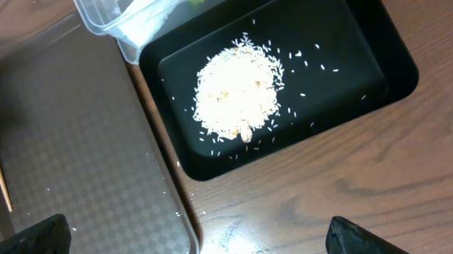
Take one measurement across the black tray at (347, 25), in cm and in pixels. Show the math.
Real span ≈ 27.8 cm
Opposite edges: (161, 114), (389, 18)
Span in the image = √((389 − 161)² + (114 − 18)²) = 247 px
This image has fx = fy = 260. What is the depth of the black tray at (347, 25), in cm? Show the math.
Depth = focal length × real span ÷ span in the image = 260 × 27.8 ÷ 247 = 29.3 cm
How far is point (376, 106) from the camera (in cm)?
30.3
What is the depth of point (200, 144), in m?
0.35
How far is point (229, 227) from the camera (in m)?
0.34
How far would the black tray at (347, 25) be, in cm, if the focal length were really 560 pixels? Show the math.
Depth = focal length × real span ÷ span in the image = 560 × 27.8 ÷ 247 = 63.0 cm
